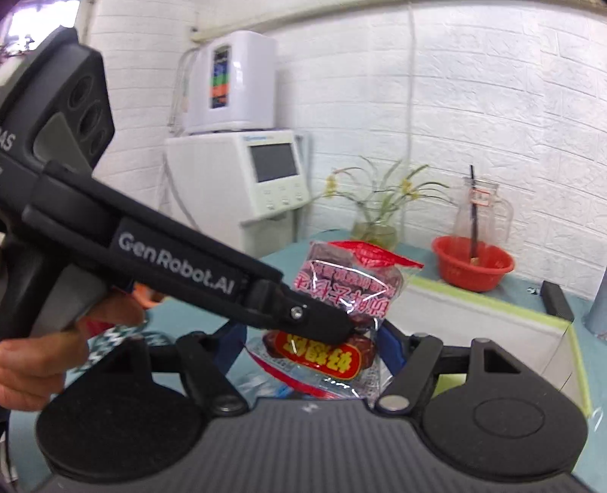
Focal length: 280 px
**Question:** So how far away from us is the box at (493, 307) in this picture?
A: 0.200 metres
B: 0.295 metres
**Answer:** B: 0.295 metres

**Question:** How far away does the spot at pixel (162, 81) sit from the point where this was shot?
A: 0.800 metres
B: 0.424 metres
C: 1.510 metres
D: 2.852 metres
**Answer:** A: 0.800 metres

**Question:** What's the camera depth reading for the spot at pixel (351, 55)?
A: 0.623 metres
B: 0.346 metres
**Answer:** A: 0.623 metres

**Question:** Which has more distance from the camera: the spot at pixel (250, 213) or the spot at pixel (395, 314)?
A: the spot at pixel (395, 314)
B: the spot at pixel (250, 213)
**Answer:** B: the spot at pixel (250, 213)

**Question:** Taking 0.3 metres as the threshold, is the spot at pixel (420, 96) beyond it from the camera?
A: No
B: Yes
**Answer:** B: Yes

